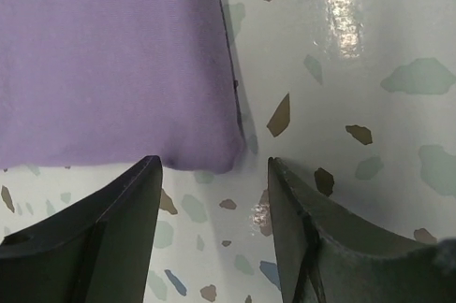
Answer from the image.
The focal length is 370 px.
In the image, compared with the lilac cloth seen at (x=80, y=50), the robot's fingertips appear lower.
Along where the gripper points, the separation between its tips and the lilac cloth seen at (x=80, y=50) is 6.7 centimeters.
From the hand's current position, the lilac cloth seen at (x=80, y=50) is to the left.
